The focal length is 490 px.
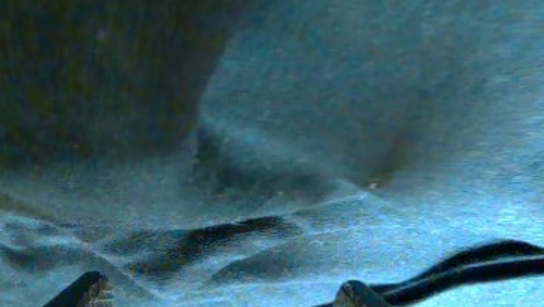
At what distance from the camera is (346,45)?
0.076 meters

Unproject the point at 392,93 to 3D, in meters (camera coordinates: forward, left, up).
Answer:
(0.083, -0.020, 0.010)

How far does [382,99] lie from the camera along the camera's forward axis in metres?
0.084

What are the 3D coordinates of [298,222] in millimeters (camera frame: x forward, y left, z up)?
(122, -6, -17)

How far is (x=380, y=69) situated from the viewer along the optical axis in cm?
8.0

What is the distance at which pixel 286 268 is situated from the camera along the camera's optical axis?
13.2 cm

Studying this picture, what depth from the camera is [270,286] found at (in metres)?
0.139

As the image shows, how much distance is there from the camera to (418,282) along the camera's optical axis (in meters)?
0.146

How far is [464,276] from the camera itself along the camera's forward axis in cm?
14.2

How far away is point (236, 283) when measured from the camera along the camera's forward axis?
0.447 ft

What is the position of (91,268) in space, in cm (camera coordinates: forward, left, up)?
(14.2, 5.4, -3.5)

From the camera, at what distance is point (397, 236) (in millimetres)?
129
